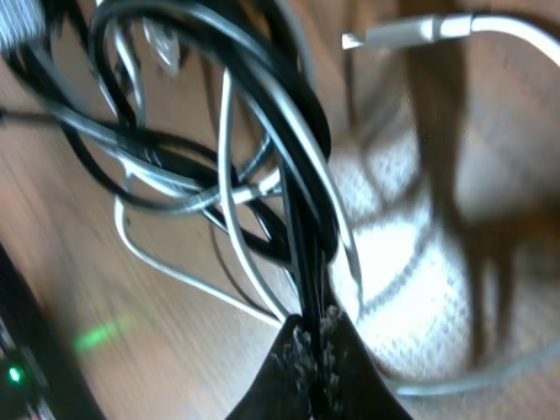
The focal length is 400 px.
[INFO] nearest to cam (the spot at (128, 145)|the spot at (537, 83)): the spot at (537, 83)
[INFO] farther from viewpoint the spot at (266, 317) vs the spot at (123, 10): the spot at (266, 317)
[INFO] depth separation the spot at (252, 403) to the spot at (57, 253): 26.6 cm
